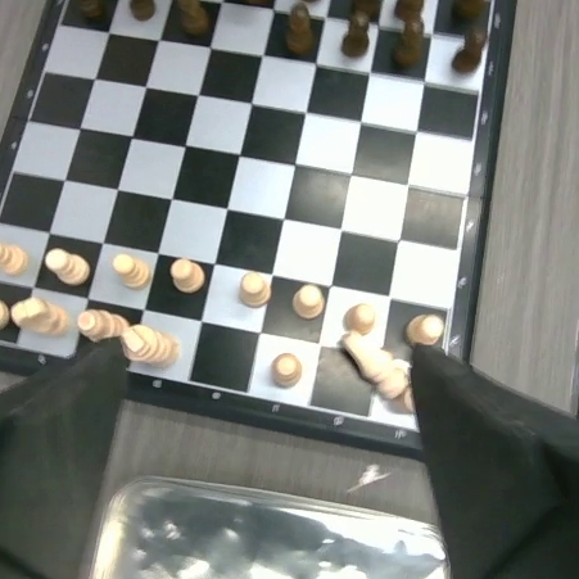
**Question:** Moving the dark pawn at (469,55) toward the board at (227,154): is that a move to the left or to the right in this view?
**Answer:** left

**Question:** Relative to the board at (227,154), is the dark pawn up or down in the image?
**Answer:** up

